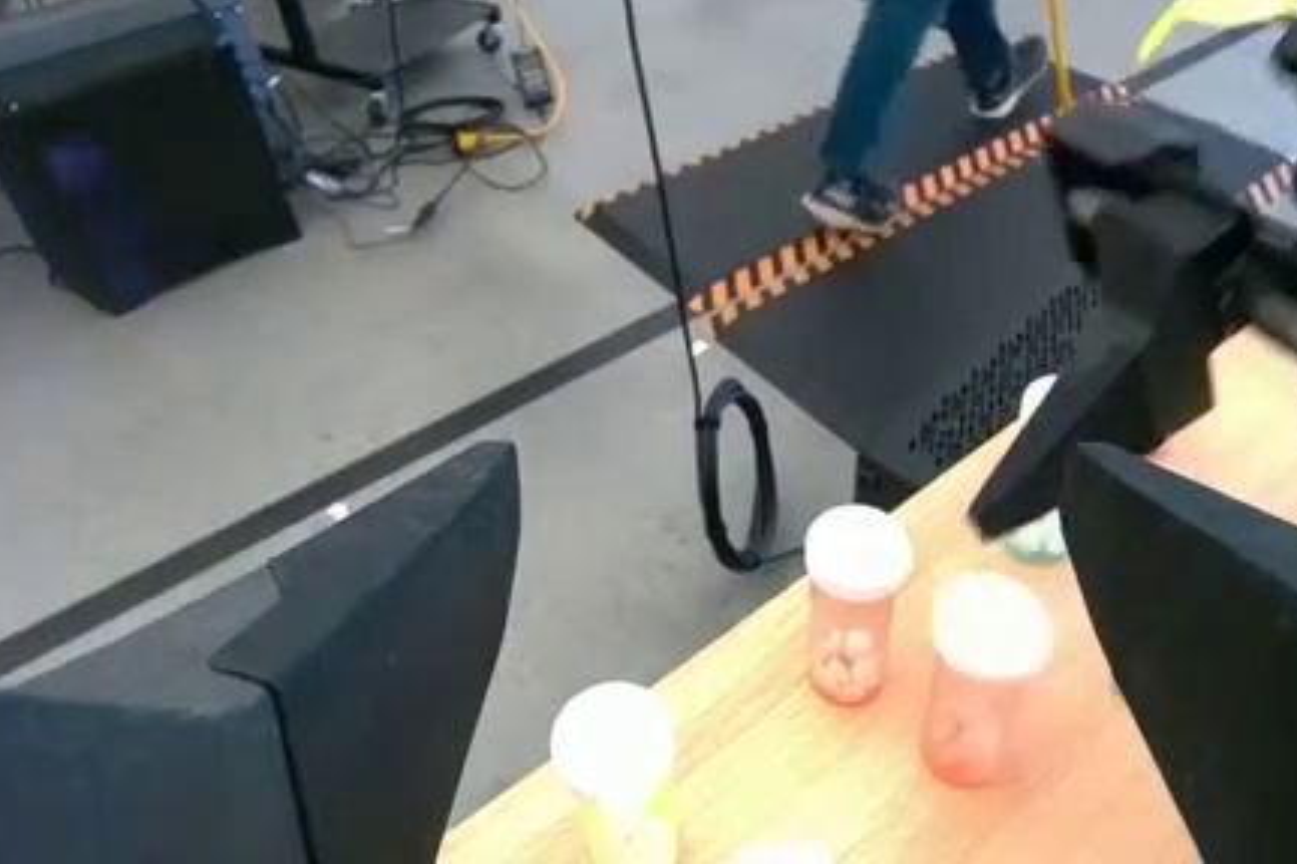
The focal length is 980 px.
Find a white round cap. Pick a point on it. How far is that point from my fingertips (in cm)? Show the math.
Where the fingertips would meet: at (790, 502), depth ≈ 11.0 cm
White round cap: at (856, 534), depth ≈ 25.3 cm
Forward = object depth - fingertip depth = 25.3 - 11.0 = 14.3 cm
Right of the fingertips ≈ 3.0 cm
Down from the fingertips ≈ 3.4 cm
Straight-line distance = √(forward² + right² + down²) = √(14.3² + 3.0² + 3.4²) = 15.0 cm
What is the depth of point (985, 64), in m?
2.413
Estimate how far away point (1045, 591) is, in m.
0.306
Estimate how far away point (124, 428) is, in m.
1.833
